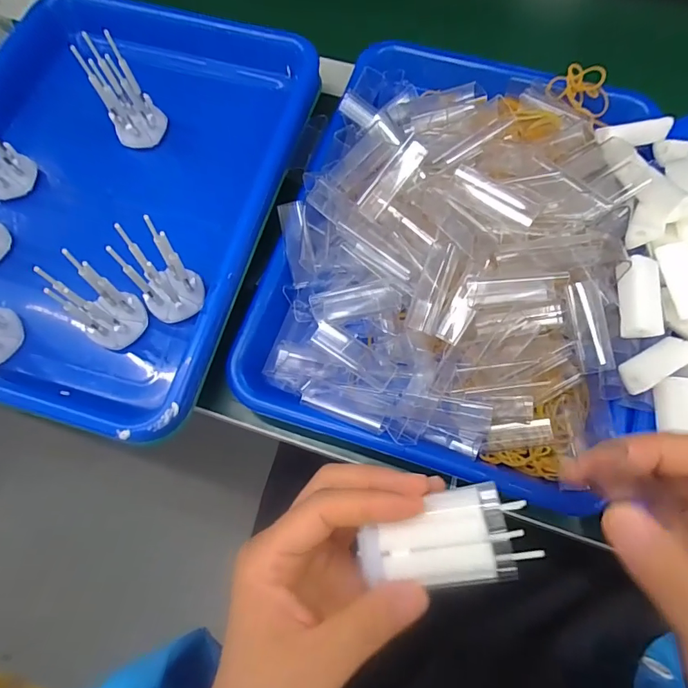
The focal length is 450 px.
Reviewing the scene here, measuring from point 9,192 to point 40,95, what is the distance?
0.316 feet

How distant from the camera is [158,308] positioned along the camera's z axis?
0.30 meters

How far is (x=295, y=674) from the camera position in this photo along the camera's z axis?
181mm

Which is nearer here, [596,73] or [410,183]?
[410,183]

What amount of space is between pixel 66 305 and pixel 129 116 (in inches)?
6.66

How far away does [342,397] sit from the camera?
29.9 cm

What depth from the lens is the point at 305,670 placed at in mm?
181

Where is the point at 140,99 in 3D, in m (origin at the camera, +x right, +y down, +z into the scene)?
(-0.153, -0.183, 0.334)

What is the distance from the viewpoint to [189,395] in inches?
10.83

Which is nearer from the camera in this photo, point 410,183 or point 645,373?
point 645,373

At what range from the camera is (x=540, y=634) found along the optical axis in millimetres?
341

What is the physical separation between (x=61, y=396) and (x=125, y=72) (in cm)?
23.2

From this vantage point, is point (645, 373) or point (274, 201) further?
point (274, 201)

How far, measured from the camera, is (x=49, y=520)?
1.02m

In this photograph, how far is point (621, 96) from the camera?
35.8 cm

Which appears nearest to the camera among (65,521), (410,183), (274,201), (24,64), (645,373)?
(645,373)

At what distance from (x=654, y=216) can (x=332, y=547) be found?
26.3cm

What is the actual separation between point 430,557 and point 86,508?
111.4cm

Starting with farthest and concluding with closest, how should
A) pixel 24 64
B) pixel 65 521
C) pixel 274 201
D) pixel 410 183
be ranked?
pixel 65 521
pixel 24 64
pixel 274 201
pixel 410 183

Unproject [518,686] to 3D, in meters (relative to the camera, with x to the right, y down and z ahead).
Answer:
(0.123, 0.241, 0.313)

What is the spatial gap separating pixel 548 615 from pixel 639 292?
263 millimetres

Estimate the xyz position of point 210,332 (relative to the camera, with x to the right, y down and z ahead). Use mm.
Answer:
(-86, -7, 287)

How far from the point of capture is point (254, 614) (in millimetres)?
190
